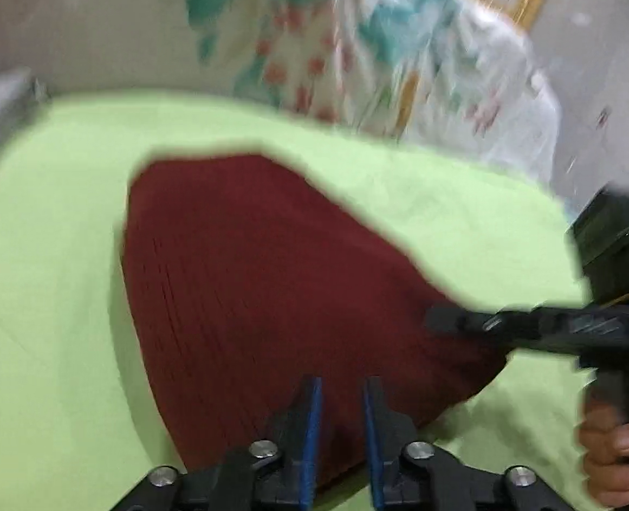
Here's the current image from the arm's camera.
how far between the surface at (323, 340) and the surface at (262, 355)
1.2 inches or so.
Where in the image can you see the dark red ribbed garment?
(251, 270)
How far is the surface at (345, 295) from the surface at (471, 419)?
Around 6.4 inches.
